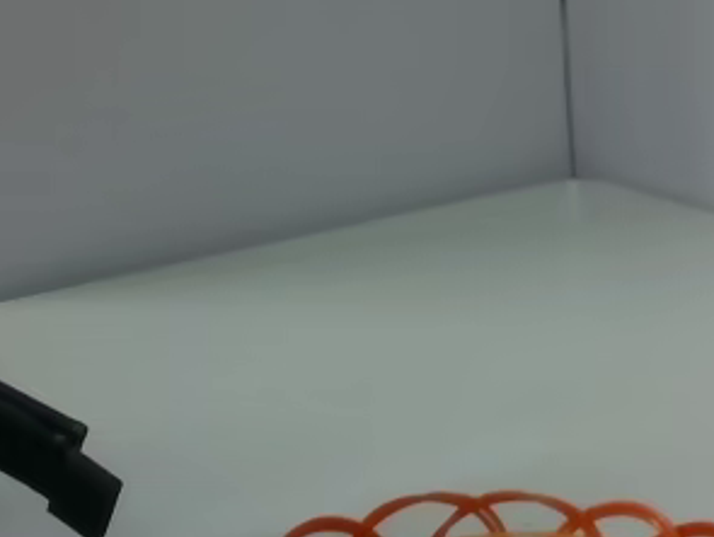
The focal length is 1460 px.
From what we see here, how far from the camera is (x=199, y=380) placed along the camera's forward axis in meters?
0.64

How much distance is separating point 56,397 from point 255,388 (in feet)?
0.30

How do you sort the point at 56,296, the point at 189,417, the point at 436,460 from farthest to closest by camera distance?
the point at 56,296, the point at 189,417, the point at 436,460

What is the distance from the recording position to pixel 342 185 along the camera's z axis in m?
0.88

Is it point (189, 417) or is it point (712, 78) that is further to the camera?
point (712, 78)

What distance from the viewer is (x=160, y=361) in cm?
67.4

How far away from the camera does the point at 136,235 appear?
2.764ft

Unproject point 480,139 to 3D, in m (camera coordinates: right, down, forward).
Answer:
(0.075, -0.079, 0.899)

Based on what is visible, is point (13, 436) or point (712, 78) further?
point (712, 78)

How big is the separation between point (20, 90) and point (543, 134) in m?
0.32

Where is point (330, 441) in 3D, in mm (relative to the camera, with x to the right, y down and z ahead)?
(-10, 66, 555)

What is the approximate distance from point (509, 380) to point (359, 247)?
247 mm

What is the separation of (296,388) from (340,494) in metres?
0.11

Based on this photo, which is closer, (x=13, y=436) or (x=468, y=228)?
(x=13, y=436)

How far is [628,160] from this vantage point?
2.844 ft

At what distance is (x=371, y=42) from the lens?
86.2 cm

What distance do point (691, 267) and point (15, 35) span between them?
37.6 cm

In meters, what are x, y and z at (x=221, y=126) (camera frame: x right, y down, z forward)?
(-0.078, -0.081, 0.844)

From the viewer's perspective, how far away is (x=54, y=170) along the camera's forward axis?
0.82m

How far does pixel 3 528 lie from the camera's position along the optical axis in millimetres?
513

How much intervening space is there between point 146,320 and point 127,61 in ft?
0.53

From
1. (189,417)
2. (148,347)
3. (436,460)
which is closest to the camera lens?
(436,460)

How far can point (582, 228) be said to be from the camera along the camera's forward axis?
804 mm
